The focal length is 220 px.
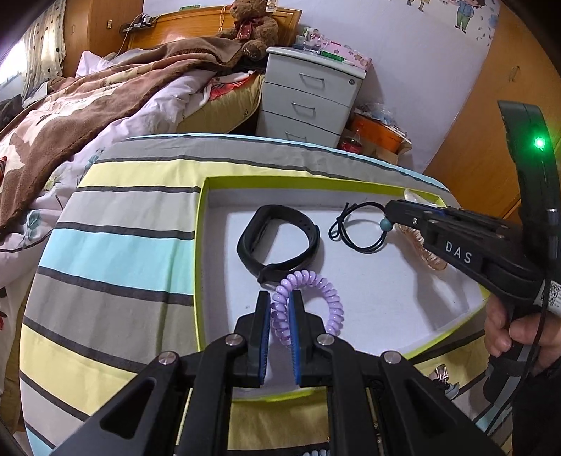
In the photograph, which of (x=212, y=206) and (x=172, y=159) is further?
(x=172, y=159)

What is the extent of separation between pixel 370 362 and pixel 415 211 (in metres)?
0.125

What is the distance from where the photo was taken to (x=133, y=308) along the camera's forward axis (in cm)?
11.5

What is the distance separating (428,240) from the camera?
0.108 meters

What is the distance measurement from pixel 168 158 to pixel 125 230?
0.342ft

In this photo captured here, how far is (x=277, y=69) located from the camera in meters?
0.720

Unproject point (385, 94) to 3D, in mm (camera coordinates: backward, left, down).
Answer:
(-990, -608, -786)

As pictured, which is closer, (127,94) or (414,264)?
(414,264)

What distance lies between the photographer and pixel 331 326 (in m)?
0.130

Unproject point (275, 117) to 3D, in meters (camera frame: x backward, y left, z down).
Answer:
(-0.896, 0.024, -0.499)

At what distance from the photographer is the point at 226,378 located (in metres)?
0.056

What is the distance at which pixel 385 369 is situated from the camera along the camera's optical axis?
0.055m

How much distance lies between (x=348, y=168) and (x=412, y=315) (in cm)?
19.1

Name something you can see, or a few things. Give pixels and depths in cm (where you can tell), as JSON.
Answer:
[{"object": "wooden wardrobe", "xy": [494, 103]}, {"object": "purple spiral hair tie", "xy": [317, 298]}, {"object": "small clip", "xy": [443, 378]}, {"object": "black wristband", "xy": [278, 241], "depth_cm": 17.0}, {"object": "bead", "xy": [360, 227], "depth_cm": 19.9}, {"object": "pale blue spiral tie", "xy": [317, 452]}]

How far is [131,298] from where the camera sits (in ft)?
0.391

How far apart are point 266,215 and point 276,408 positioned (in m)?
0.135

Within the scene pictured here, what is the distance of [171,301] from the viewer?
4.97 inches

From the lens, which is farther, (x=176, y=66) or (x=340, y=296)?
(x=176, y=66)
